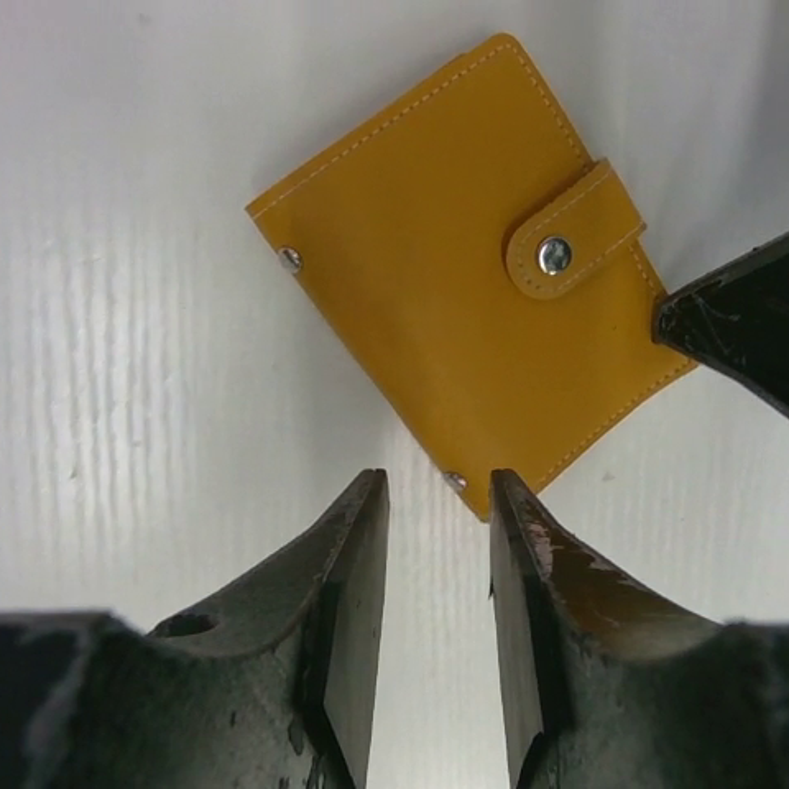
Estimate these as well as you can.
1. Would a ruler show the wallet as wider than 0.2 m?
nope
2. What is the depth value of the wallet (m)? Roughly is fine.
The depth is 0.18 m.
